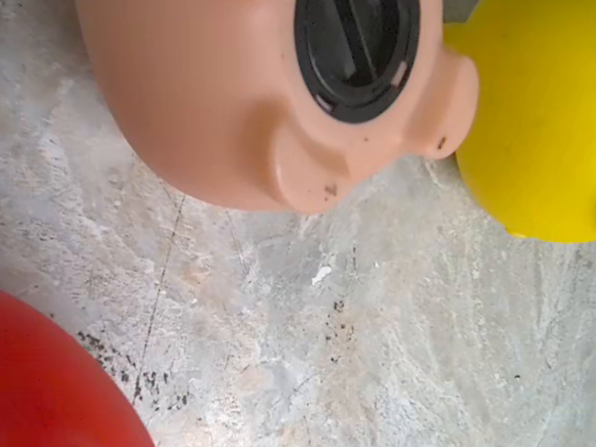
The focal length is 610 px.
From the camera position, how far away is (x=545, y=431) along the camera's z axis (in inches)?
14.53

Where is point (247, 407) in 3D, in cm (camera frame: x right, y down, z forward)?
(-2.2, 7.4, 25.2)

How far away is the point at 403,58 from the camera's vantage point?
173mm

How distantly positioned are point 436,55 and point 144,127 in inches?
3.30

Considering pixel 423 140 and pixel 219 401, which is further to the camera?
pixel 219 401

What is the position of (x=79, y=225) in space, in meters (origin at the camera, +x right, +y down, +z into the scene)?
(-0.077, 0.001, 0.213)

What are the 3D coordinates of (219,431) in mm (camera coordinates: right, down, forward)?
(-33, 81, 245)

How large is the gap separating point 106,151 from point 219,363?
89mm

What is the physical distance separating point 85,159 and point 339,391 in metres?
0.147

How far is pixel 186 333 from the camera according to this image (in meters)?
0.236

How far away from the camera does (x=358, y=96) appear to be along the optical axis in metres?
0.165

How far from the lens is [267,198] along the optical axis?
16.1 centimetres

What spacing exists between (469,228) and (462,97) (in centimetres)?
15.4

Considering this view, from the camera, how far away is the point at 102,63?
6.47 inches

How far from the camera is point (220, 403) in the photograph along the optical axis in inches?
9.65

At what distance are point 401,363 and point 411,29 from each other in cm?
17.3

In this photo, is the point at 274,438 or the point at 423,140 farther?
the point at 274,438

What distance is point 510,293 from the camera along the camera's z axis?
13.56 inches

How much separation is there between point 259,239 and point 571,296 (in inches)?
8.83

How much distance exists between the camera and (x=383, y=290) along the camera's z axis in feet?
0.958
